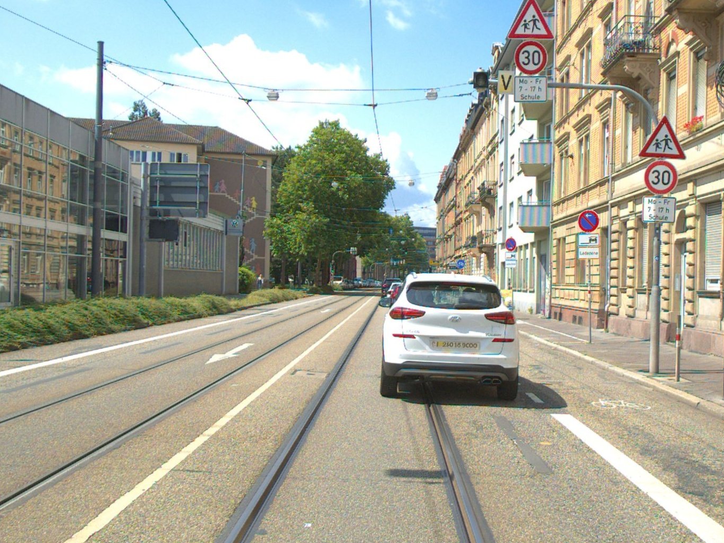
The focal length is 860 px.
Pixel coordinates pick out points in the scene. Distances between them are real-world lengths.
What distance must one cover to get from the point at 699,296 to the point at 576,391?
8.80m

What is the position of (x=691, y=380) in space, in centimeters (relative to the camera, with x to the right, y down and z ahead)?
(548, 174, 1393)

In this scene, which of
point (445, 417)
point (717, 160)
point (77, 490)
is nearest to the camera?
point (77, 490)

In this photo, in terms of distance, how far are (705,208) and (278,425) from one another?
14.4m

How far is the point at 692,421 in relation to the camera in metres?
10.2

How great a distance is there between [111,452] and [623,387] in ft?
28.8

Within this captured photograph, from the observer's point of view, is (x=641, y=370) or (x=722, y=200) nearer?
(x=641, y=370)

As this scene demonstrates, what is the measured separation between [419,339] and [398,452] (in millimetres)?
2972

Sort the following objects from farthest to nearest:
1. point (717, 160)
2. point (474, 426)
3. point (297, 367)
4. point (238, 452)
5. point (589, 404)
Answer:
point (717, 160) → point (297, 367) → point (589, 404) → point (474, 426) → point (238, 452)

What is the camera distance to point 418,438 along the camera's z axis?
337 inches

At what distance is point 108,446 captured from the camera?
795 cm

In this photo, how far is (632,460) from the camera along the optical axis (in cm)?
767

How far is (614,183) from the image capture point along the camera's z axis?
27.8 metres

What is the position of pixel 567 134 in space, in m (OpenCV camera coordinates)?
(8.55, -5.43, 35.23)

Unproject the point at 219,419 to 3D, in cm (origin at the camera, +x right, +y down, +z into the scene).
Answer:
(-155, 154, 947)

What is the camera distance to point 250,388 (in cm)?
1234

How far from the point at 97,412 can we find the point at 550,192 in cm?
3110

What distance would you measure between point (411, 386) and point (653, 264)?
1500cm

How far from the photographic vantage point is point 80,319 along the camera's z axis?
22.0 meters

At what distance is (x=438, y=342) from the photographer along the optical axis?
10411 mm

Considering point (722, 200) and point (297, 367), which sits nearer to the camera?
point (297, 367)

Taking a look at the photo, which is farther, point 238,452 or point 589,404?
point 589,404

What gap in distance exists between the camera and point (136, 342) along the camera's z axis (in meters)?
20.7
